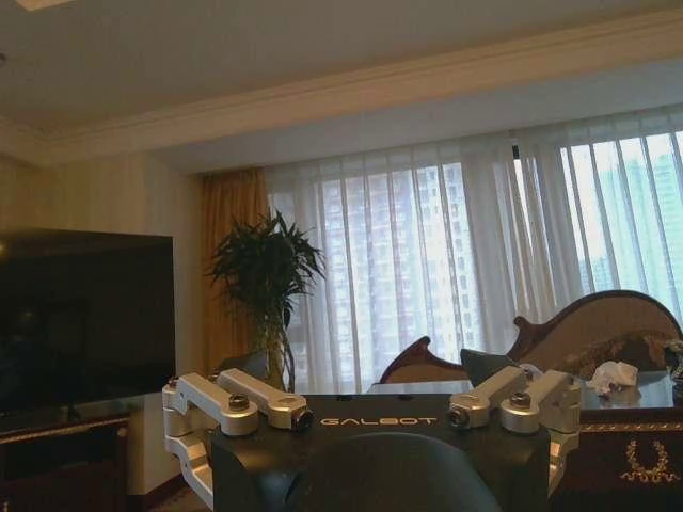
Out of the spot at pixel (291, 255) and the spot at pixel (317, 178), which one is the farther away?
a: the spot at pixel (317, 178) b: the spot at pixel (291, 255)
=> a
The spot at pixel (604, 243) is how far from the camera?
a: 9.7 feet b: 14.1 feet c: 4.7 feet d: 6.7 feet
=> a
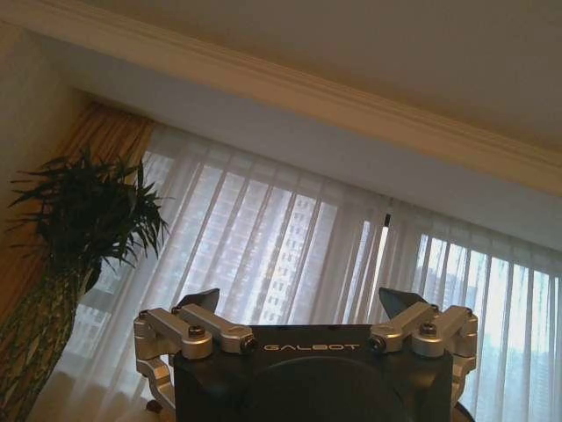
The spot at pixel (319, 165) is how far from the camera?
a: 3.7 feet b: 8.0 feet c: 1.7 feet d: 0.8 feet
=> b
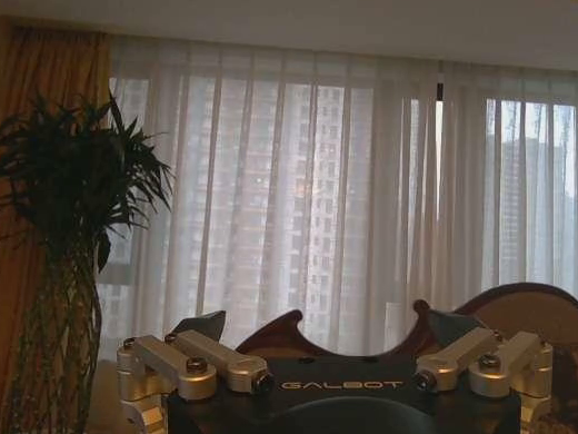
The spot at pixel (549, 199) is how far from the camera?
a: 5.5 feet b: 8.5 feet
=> b
